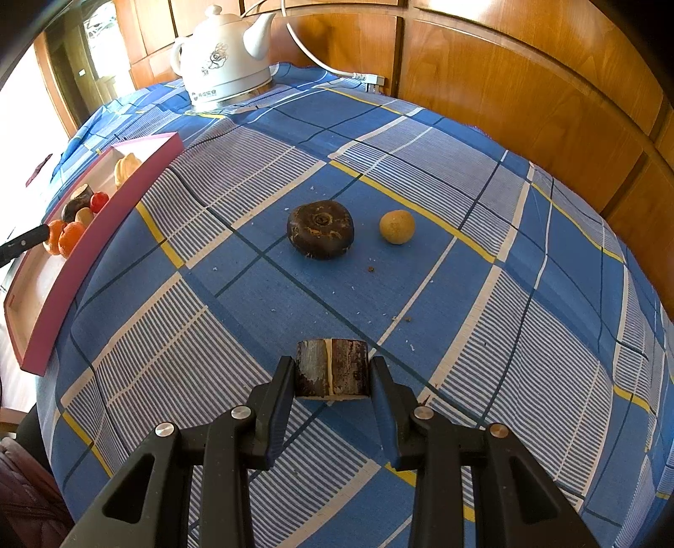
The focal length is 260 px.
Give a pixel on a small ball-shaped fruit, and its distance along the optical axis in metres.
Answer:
(397, 226), 0.165 metres

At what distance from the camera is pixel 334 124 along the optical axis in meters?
0.252

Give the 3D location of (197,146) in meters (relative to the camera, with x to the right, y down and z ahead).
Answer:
(-0.148, -0.164, 0.224)

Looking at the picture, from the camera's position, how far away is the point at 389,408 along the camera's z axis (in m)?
0.082

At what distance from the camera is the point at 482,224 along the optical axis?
0.603 feet

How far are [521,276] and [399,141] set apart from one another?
0.185 metres

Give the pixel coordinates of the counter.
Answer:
[484, 295]

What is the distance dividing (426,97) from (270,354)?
0.415m

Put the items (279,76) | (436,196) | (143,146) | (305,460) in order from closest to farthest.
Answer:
(305,460), (436,196), (143,146), (279,76)

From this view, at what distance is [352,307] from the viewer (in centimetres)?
15.5

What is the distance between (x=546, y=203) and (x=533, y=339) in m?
0.177

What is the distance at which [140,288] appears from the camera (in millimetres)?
157

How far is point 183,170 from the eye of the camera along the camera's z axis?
203 millimetres

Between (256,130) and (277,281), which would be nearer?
(277,281)

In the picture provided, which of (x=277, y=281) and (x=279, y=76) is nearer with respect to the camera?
(x=277, y=281)

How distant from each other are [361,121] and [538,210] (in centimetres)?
22.5

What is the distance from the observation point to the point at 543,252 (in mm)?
172

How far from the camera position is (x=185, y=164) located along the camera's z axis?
20.8 cm

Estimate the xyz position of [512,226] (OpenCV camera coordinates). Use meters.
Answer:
(0.160, -0.060, 0.183)

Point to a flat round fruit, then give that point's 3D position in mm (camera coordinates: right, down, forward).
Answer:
(319, 229), at (-7, -39, 153)
